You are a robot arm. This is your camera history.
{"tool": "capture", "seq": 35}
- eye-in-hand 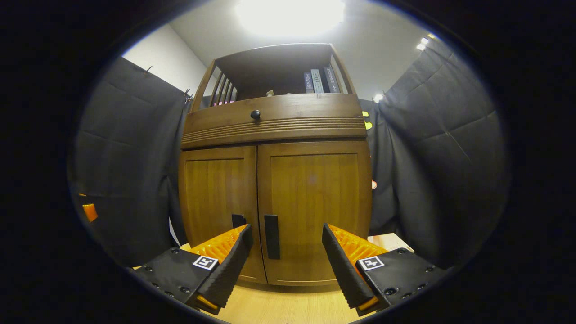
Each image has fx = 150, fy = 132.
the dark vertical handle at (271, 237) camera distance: 12.0 inches
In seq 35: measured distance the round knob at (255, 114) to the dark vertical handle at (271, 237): 13.7 inches
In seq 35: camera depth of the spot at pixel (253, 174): 13.5 inches
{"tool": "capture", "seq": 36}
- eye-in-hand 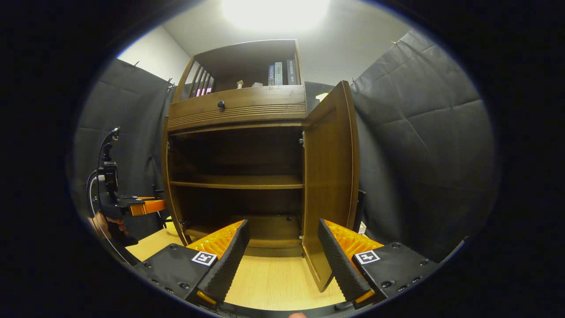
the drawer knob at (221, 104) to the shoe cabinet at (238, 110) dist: 2.6 inches
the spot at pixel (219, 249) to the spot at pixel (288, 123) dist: 16.5 inches
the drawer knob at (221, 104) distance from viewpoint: 16.3 inches
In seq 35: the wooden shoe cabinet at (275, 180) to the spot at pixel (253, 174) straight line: 2.2 inches
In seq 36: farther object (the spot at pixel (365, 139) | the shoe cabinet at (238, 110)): the spot at pixel (365, 139)
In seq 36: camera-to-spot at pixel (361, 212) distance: 7.6 inches
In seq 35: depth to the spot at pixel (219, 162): 14.0 inches
